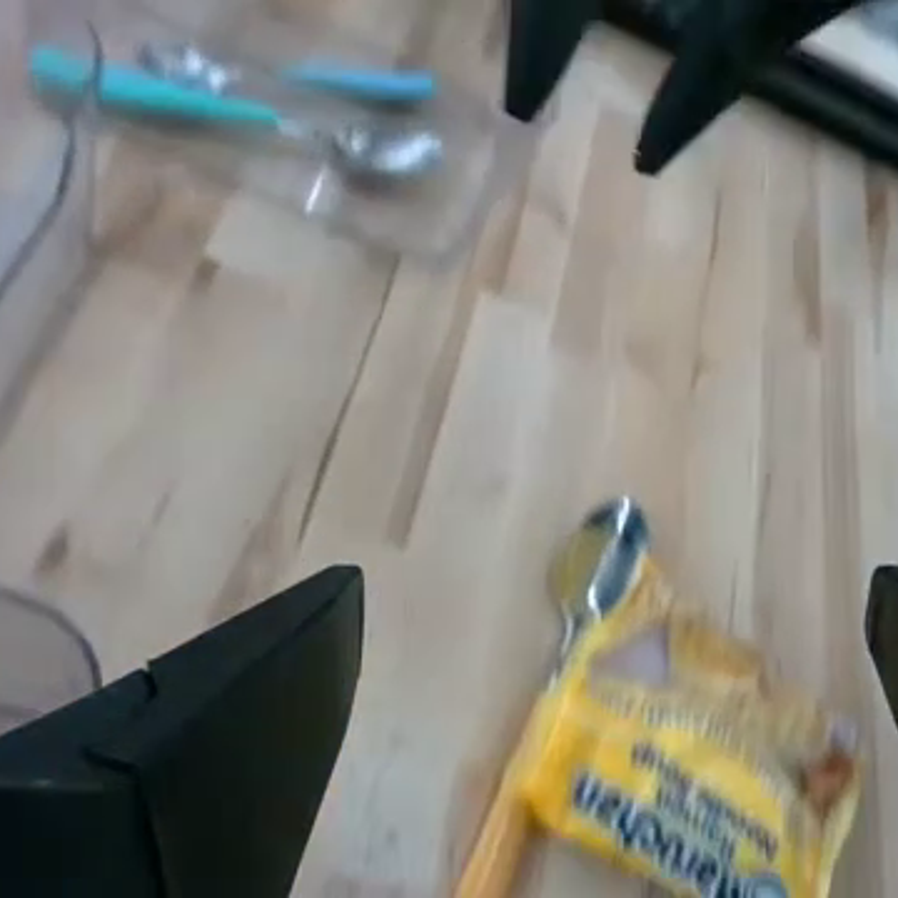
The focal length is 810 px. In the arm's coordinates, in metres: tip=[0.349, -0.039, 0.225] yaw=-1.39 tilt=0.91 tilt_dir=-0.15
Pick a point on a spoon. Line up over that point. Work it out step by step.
Spoon: pixel (377, 153)
Going straight down, the gripper lands at: (340, 784)
Gap right in the image ≈ -0.018 m (measured in the arm's xy plane; from this camera angle, the point appears right of the landing spot)
Gap up in the image ≈ 0.323 m
Image right, in the arm's axes = (cos(yaw), sin(yaw)) = (cos(-1.39), sin(-1.39)) = (0.180, -0.984)
Image up, in the arm's axes = (-sin(yaw), cos(yaw)) = (0.984, 0.180)
Move = gap right × image right + gap up × image up = -0.018 × (0.180, -0.984) + 0.323 × (0.984, 0.180) = (0.315, 0.076) m
Target = tip + move = (0.349, -0.039) + (0.315, 0.076) = (0.664, 0.037) m
Distance to move = √(0.315² + 0.076²) = 0.324 m
Already lined up (within 0.02 m)? 0.324 ≥ 0.02, so no
